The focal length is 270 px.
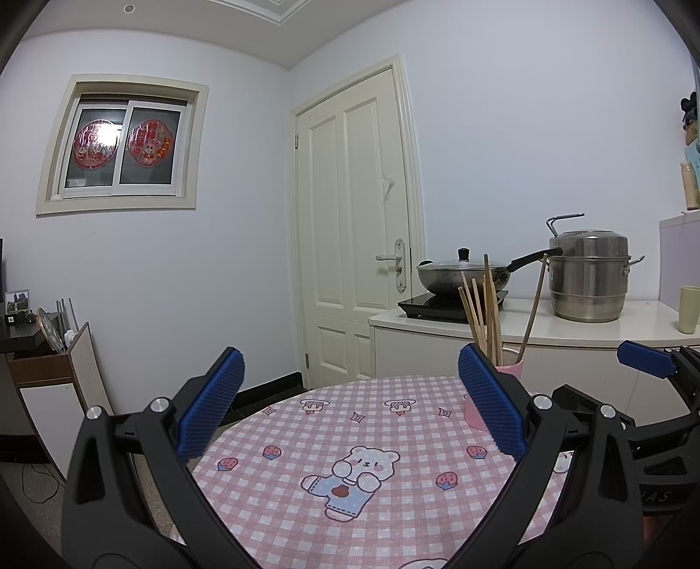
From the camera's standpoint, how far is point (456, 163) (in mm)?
1046

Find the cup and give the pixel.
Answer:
(514, 370)

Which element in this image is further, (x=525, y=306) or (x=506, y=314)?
(x=525, y=306)

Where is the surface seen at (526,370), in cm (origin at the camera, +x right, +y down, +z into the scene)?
(39.8, 23.1, 49.7)

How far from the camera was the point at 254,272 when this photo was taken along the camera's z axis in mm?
1638

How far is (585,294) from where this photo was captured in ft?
1.642

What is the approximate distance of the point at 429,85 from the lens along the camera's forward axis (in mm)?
1068

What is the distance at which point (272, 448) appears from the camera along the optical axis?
304 millimetres

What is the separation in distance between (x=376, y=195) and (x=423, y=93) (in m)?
0.593

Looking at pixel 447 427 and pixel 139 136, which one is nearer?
pixel 447 427

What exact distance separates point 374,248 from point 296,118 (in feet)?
3.831

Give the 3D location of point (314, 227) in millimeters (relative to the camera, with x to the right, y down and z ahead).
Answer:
(-235, -264, 1663)

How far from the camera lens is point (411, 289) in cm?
124.4

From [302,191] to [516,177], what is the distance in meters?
1.297

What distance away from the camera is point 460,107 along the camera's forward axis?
3.251 feet

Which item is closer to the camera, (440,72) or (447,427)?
(447,427)

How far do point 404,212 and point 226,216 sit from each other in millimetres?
1037

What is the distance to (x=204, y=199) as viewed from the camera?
1.383 meters
